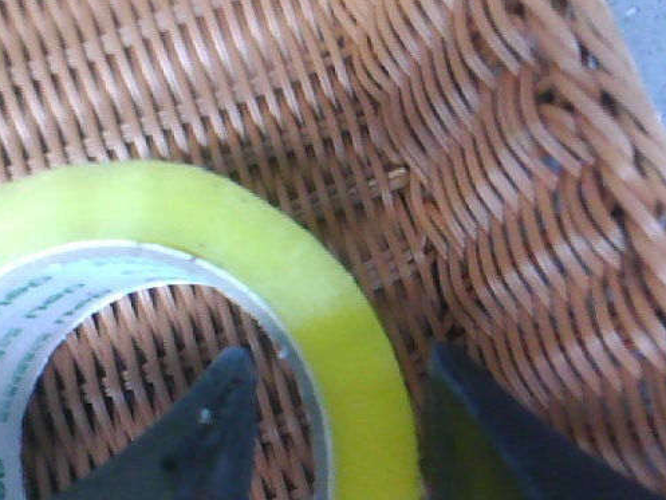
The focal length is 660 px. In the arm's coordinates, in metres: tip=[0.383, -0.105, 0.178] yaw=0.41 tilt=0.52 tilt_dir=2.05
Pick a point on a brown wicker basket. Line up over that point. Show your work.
Brown wicker basket: at (437, 102)
Spot straight below the gripper: (333, 425)
Error right in the picture ≈ 0.023 m
Error up in the picture ≈ 0.072 m
Picture right, in the arm's axes = (cos(yaw), sin(yaw)) = (cos(0.41), sin(0.41)) = (0.917, 0.399)
Picture up, in the arm's axes = (-sin(yaw), cos(yaw)) = (-0.399, 0.917)
Move = error right · picture right + error up · picture up = 0.023 · (0.917, 0.399) + 0.072 · (-0.399, 0.917) = (-0.008, 0.075) m
Target = tip + move = (0.383, -0.105) + (-0.008, 0.075) = (0.375, -0.030) m
Length of the move = √((-0.008)² + 0.075²) = 0.075 m
Lined up before moving (within 0.02 m)? 0.075 ≥ 0.02, so no
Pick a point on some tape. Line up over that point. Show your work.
Tape: at (20, 263)
Spot straight below the gripper: (333, 425)
Error right in the picture ≈ -0.055 m
Error up in the picture ≈ 0.027 m
Picture right, in the arm's axes = (cos(yaw), sin(yaw)) = (cos(0.41), sin(0.41)) = (0.917, 0.399)
Picture up, in the arm's axes = (-sin(yaw), cos(yaw)) = (-0.399, 0.917)
Move = error right · picture right + error up · picture up = -0.055 · (0.917, 0.399) + 0.027 · (-0.399, 0.917) = (-0.061, 0.003) m
Target = tip + move = (0.383, -0.105) + (-0.061, 0.003) = (0.322, -0.102) m
Length of the move = √((-0.061)² + 0.003²) = 0.061 m
Lined up before moving (within 0.02 m)? 0.061 ≥ 0.02, so no
